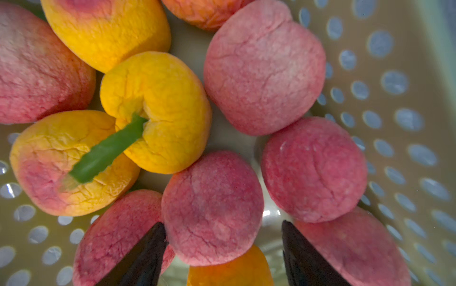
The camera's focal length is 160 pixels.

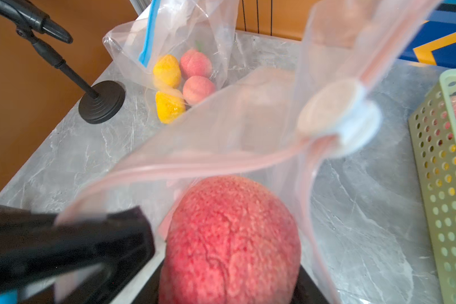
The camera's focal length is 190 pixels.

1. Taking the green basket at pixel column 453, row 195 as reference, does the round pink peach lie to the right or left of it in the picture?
Left.
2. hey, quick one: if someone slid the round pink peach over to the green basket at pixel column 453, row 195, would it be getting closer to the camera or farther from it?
Closer.
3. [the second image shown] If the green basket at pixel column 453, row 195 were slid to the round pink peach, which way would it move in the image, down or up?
Up.
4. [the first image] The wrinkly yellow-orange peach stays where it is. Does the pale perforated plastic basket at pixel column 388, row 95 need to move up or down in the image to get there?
Up.
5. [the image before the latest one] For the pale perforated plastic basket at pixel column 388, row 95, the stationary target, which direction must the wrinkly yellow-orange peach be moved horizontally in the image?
Right.
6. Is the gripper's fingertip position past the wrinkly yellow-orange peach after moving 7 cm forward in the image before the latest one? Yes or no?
Yes.
